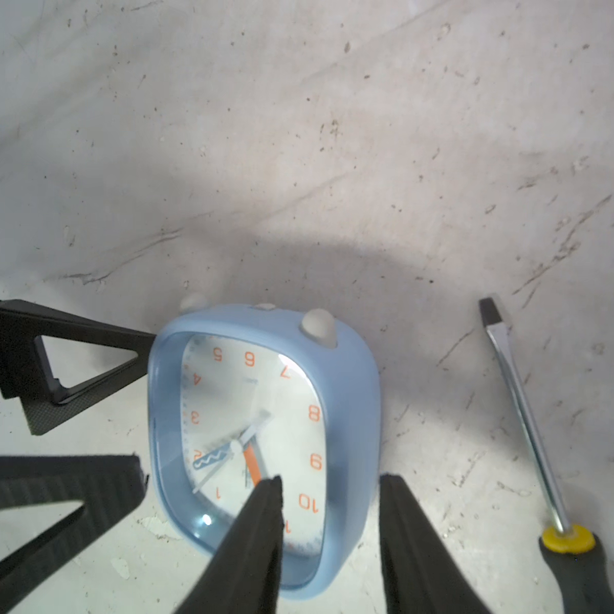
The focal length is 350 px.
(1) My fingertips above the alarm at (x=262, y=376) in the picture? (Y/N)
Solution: N
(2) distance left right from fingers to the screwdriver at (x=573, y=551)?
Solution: right by 7.4 centimetres
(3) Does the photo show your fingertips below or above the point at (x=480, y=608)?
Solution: above
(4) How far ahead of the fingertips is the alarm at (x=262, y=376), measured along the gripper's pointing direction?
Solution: 4.1 centimetres
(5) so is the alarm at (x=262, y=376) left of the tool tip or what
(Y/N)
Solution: Y
